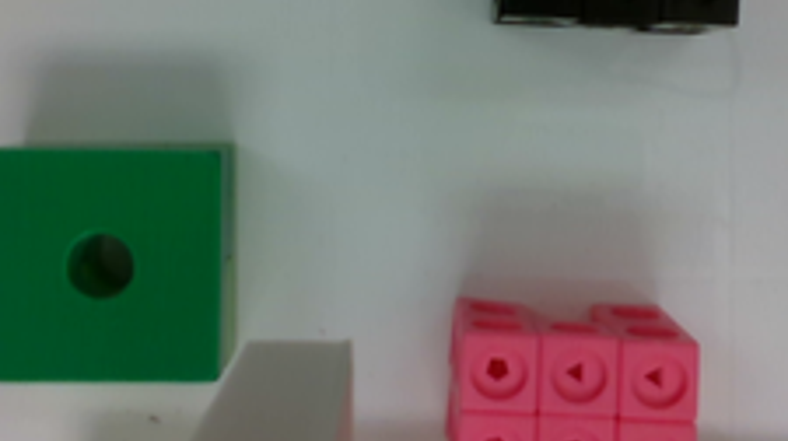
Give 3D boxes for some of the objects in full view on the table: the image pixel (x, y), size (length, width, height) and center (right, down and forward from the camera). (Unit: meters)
1. pink snap cube block: [495, 351], [0.022, 0.020, 0.042], [0.024, 0.031, 0.276] m
2. pink snap cube block: [660, 362], [0.021, 0.019, 0.042], [0.062, 0.033, 0.277] m

